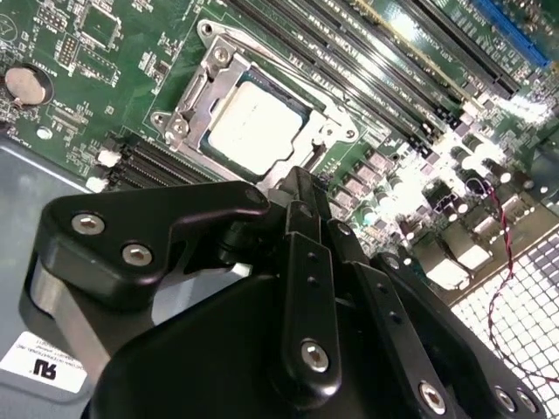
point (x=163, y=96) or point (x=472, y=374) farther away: point (x=163, y=96)
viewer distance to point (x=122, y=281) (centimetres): 6.4
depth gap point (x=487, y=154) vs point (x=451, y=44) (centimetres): 3.8
